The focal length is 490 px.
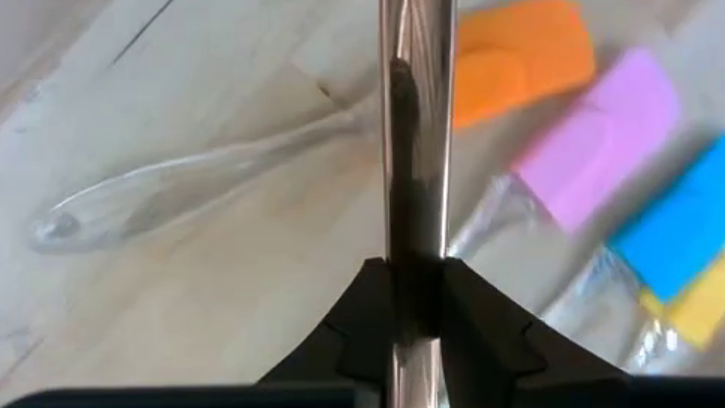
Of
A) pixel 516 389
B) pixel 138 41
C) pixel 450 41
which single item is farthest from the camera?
pixel 138 41

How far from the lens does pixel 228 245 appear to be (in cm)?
15.3

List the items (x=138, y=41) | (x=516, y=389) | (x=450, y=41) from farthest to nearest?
(x=138, y=41)
(x=450, y=41)
(x=516, y=389)

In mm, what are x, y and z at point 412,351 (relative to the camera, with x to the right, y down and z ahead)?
(10, 31, 101)

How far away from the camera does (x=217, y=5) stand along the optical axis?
0.464ft

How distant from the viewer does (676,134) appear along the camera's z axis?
0.168 metres

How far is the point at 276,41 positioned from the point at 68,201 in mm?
77

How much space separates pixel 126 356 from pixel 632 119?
18.0 cm

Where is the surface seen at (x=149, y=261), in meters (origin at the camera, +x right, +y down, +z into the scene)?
(-0.065, 0.017, 0.150)

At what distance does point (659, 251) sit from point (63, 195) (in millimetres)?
192

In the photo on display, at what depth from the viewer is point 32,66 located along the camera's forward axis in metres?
0.137

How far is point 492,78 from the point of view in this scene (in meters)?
0.150

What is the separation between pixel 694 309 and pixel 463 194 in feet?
0.321

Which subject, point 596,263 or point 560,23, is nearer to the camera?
point 560,23

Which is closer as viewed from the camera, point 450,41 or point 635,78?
point 450,41

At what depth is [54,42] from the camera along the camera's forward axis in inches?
5.40

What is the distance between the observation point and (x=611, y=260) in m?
0.172

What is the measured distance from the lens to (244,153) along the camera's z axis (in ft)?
0.489

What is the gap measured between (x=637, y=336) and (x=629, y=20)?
0.371ft

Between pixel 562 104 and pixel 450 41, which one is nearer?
pixel 450 41

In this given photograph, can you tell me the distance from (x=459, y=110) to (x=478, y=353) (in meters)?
0.092

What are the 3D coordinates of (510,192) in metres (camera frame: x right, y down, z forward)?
(0.049, -0.004, 0.162)

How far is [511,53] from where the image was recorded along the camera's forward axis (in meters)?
0.150
